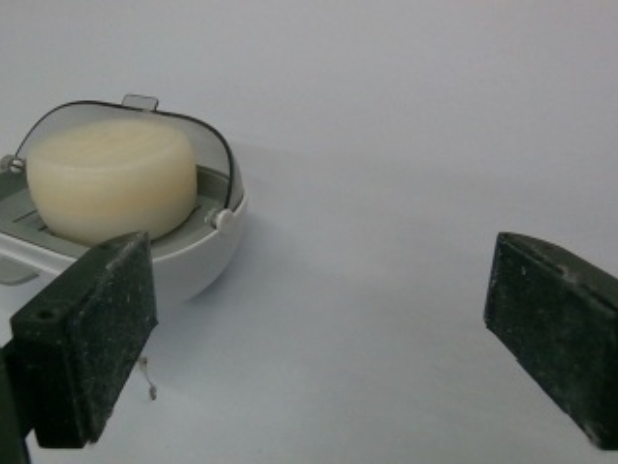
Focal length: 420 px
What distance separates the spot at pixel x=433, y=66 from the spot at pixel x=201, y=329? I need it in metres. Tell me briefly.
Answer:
Best guess: 0.201 m.
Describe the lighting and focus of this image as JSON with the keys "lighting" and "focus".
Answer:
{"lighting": "dim and even, with soft shadows", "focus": "slightly soft"}
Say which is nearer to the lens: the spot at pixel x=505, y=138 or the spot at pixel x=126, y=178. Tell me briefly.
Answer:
Should be the spot at pixel x=126, y=178.
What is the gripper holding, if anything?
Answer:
Nothing, its jaws are open
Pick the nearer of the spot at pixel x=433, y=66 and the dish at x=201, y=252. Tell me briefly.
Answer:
Closer: the dish at x=201, y=252
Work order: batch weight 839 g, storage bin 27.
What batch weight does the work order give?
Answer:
839 g
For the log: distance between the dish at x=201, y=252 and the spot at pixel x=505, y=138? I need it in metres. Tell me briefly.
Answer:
Best guess: 0.162 m.
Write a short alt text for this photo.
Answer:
Soap in a lidded dish beside open gripper jaws
